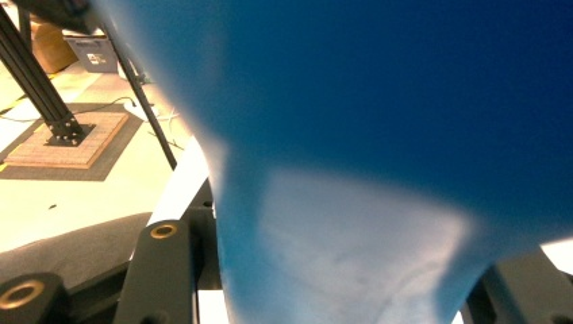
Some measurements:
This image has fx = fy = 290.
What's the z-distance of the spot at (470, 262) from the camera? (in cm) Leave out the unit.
6.1
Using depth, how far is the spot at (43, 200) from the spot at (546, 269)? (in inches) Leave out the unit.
64.7
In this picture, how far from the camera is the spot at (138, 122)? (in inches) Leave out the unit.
66.0
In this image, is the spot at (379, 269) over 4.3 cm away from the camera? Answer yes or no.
Yes
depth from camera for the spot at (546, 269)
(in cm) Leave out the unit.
6.1
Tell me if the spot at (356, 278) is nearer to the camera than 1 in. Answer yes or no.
No
